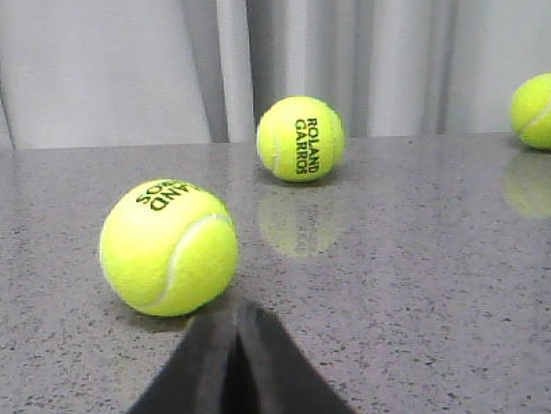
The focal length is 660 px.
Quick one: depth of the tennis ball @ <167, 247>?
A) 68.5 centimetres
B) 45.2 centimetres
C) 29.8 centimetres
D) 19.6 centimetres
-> C) 29.8 centimetres
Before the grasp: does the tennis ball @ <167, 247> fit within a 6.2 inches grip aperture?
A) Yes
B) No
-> A) Yes
